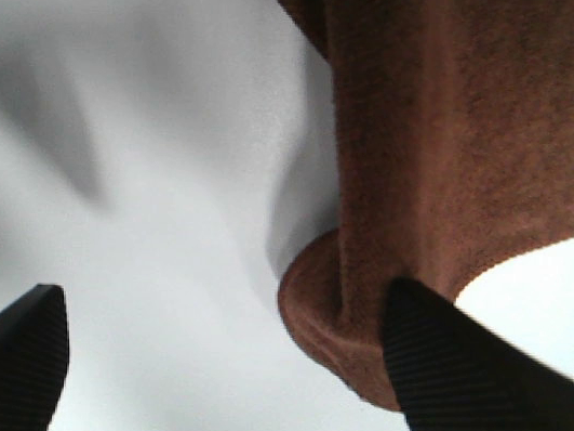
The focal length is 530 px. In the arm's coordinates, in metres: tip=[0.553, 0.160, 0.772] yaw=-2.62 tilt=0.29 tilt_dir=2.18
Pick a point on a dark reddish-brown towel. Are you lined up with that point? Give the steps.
Dark reddish-brown towel: at (445, 41)
Going straight down, the gripper lands at: (220, 193)
Error right in the image ≈ 0.050 m
Error up in the image ≈ 0.049 m
Image right, in the arm's axes = (cos(yaw), sin(yaw)) = (cos(-2.62), sin(-2.62)) = (-0.867, -0.498)
Image up, in the arm's axes = (-sin(yaw), cos(yaw)) = (0.498, -0.867)
Move = error right × image right + error up × image up = 0.050 × (-0.867, -0.498) + 0.049 × (0.498, -0.867) = (-0.019, -0.067) m
Goal = tip + move = (0.553, 0.160) + (-0.019, -0.067) = (0.534, 0.093) m
Distance to move = √((-0.019)² + (-0.067)²) = 0.070 m
Lined up (within 0.02 m)? 0.070 ≥ 0.02, so no
